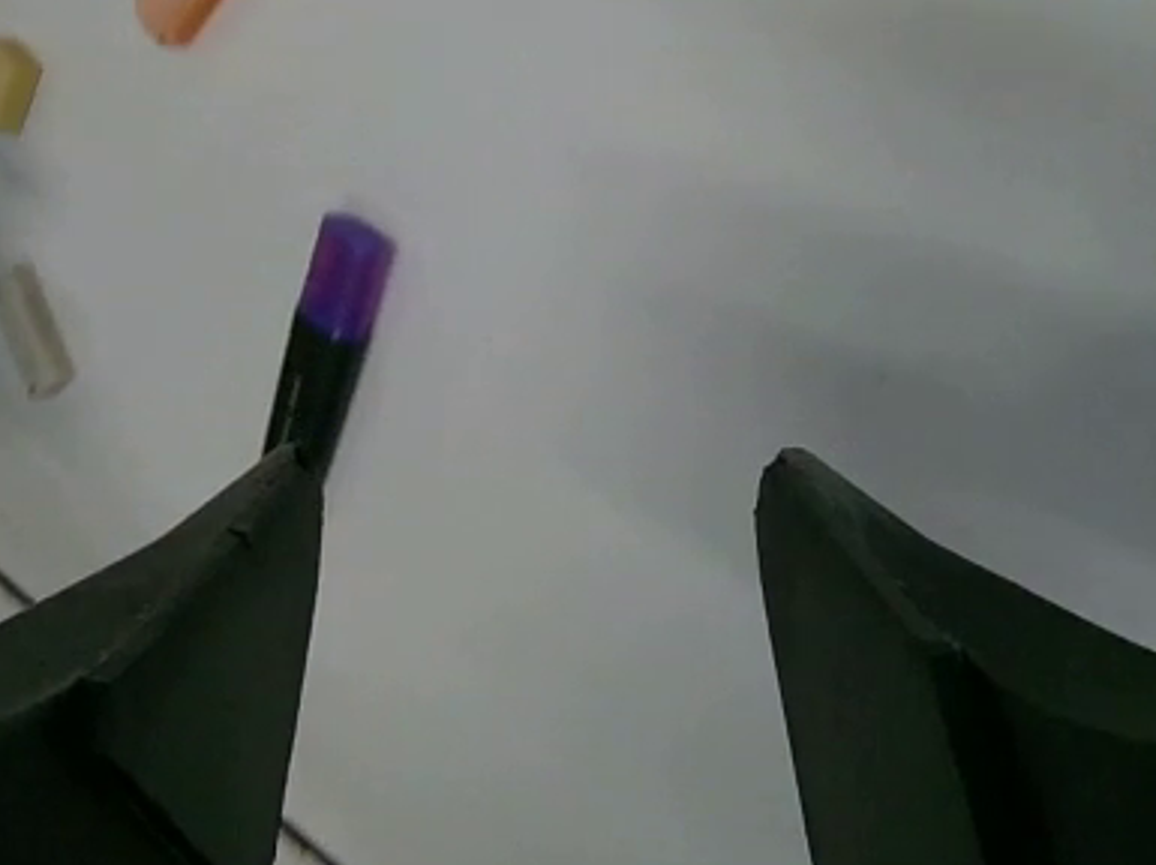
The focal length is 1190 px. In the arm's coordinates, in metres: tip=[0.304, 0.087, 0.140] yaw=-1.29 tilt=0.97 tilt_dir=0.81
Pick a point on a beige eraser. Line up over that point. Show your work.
Beige eraser: at (10, 73)
Where the gripper would land: (942, 357)
Offset right in the image ≈ -0.367 m
Offset up in the image ≈ 0.093 m
Image right, in the arm's axes = (cos(yaw), sin(yaw)) = (cos(-1.29), sin(-1.29)) = (0.277, -0.961)
Image up, in the arm's axes = (-sin(yaw), cos(yaw)) = (0.961, 0.277)
Move = offset right × image right + offset up × image up = -0.367 × (0.277, -0.961) + 0.093 × (0.961, 0.277) = (-0.012, 0.378) m
Target = tip + move = (0.304, 0.087) + (-0.012, 0.378) = (0.292, 0.465) m
Length of the move = √((-0.012)² + 0.378²) = 0.378 m
Already lined up (within 0.02 m)? 0.378 ≥ 0.02, so no
